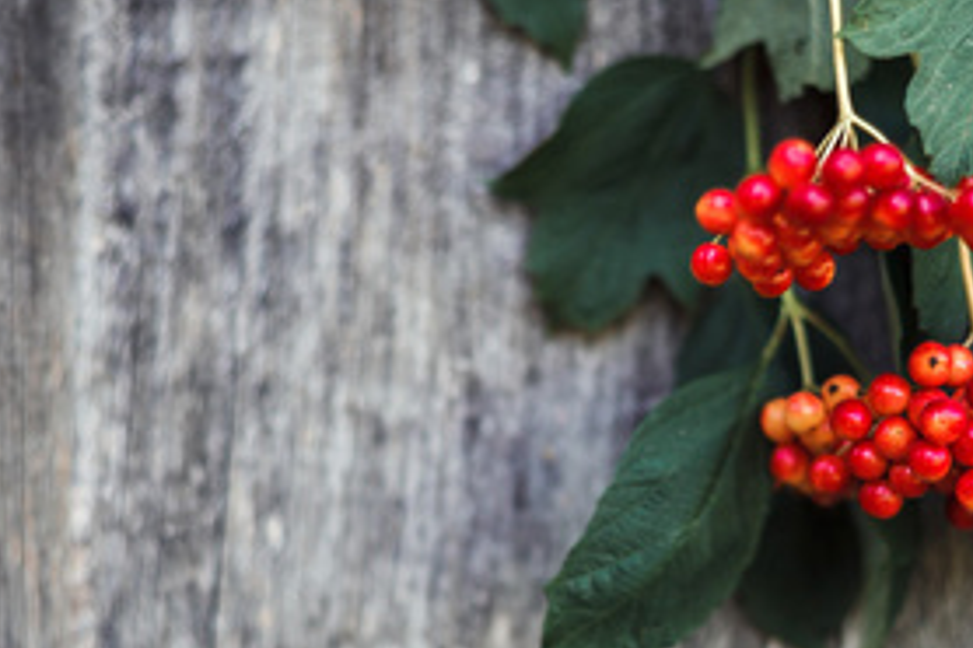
Q: How far from the camera would you say the berry cluster seen at (x=834, y=215) is?
A: Approximately 29.7 cm
Q: Tell me the distance from the viewpoint to the green leaf seen at (x=666, y=527).
A: Approximately 34.5 cm
Q: Depth estimate for the berry stem seen at (x=750, y=110), please.
A: Approximately 37.6 cm
Q: Does the surface at (x=232, y=229) fall at a range of less than 20 cm from the camera?
A: No
Q: I'm checking: the surface at (x=817, y=183) further than 15 cm from the camera?
A: Yes
